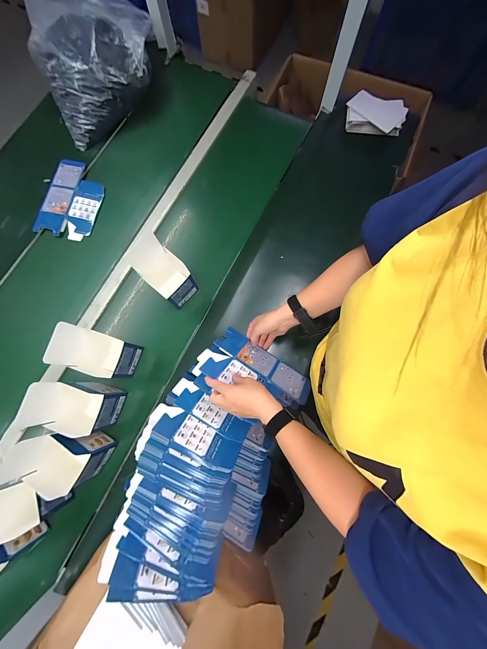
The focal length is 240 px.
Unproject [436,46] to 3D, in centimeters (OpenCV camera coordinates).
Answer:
(105.1, -151.7, 128.7)

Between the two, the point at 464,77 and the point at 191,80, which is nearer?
the point at 191,80

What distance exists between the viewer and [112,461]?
0.545 meters

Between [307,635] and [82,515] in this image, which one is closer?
[82,515]

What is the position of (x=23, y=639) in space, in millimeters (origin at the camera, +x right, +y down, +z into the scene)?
(-364, 520, 390)

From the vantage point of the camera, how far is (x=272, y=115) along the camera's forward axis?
0.781 meters

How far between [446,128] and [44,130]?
2.133 meters

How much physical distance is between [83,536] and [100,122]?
105.1 centimetres

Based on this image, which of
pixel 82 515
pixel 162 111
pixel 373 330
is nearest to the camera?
pixel 373 330

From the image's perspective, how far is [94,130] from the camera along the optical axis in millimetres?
679

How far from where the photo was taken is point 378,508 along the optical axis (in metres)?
0.247

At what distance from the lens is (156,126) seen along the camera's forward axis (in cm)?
79.0

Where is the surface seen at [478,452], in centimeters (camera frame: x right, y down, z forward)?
(15.1, 8.2, 15.1)

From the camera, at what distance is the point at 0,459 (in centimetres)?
53.5

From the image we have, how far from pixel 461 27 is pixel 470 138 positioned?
0.543 m

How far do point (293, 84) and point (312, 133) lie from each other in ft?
1.945

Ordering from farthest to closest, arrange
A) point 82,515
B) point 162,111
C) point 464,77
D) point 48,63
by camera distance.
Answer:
1. point 464,77
2. point 162,111
3. point 48,63
4. point 82,515

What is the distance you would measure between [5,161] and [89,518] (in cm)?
106.4

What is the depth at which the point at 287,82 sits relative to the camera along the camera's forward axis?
3.472 feet

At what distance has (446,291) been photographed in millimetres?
195

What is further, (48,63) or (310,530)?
(310,530)

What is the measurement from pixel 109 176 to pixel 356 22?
29.20 inches

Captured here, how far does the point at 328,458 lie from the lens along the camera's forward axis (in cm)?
33.9
